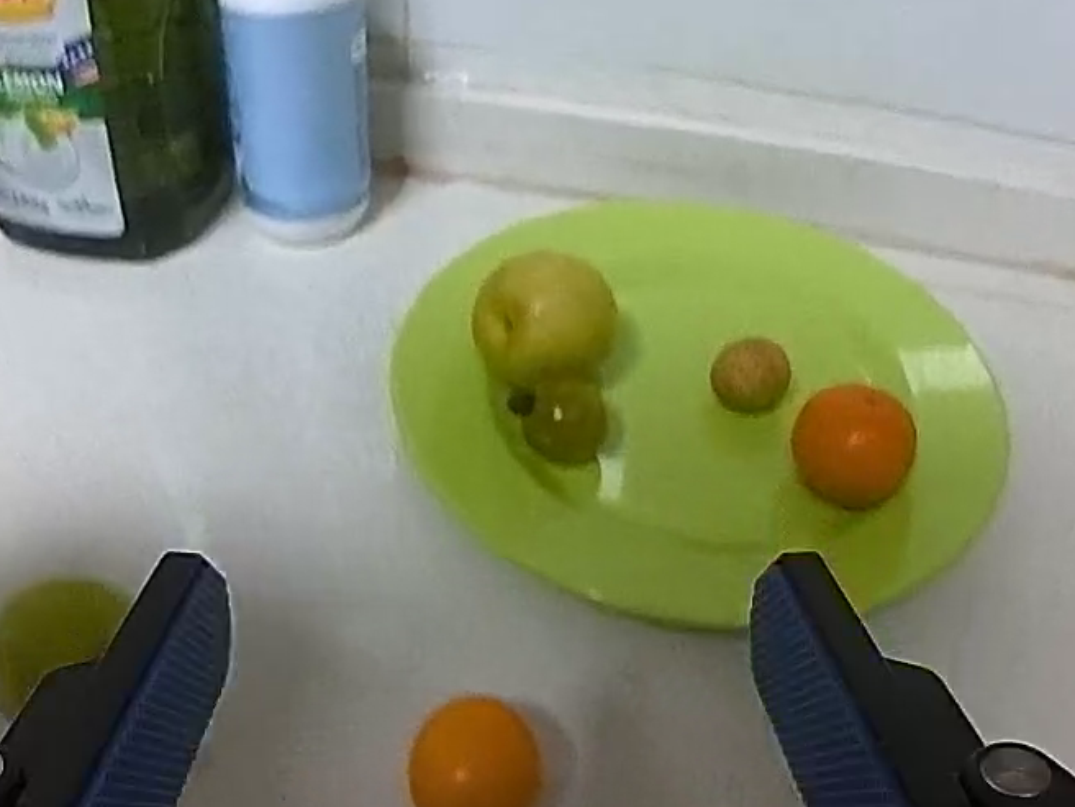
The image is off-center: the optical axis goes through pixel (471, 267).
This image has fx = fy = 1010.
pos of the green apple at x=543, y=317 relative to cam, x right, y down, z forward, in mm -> [18, 7, 337]
